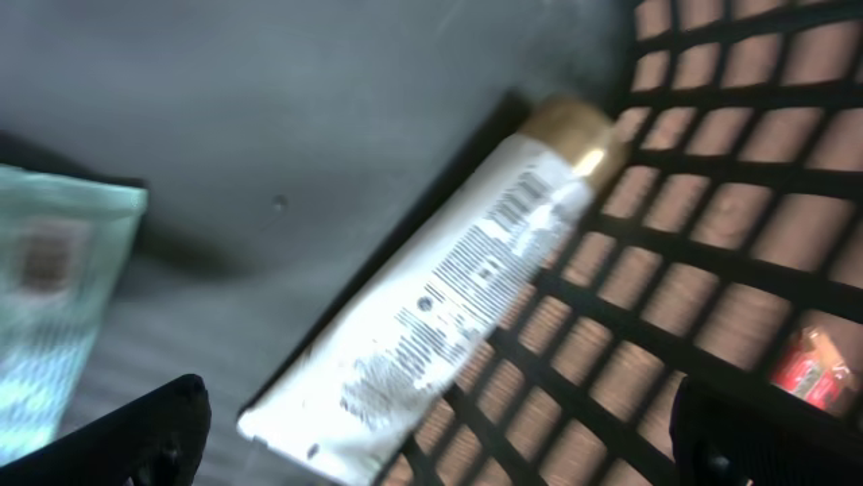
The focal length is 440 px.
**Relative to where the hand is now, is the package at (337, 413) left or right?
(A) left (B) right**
(A) left

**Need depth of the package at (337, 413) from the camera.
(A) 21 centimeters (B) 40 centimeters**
(A) 21 centimeters

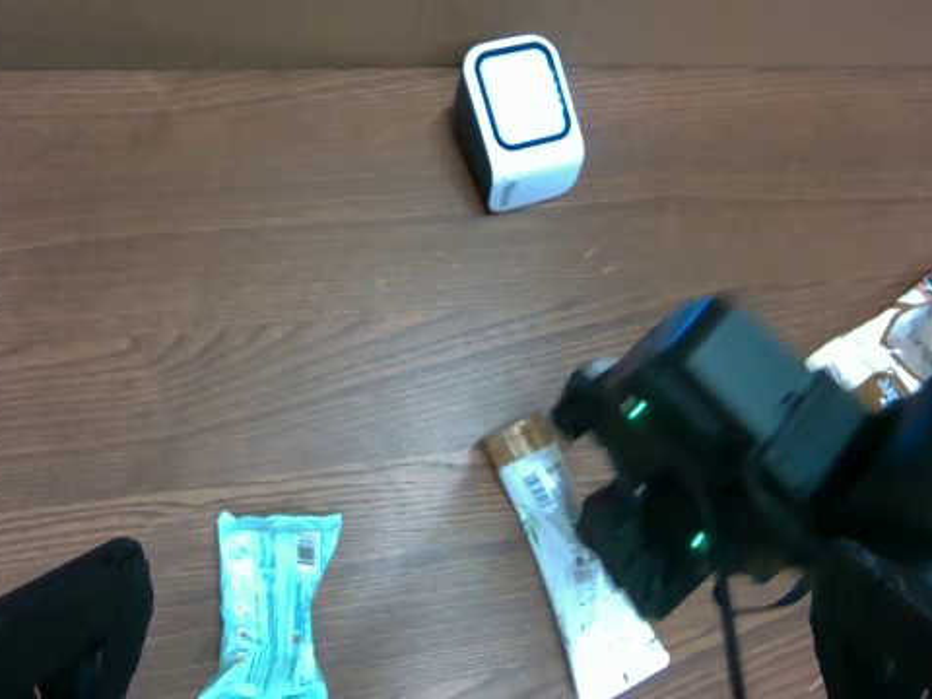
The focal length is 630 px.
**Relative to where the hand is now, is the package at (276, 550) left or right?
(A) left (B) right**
(A) left

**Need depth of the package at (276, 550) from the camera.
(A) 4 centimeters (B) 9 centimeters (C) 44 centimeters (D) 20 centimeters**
(C) 44 centimeters

